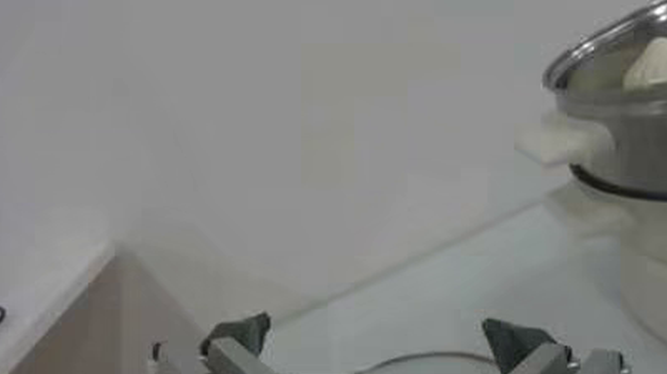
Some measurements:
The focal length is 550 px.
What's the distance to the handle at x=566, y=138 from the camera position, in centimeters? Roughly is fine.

37

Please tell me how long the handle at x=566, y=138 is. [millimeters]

67

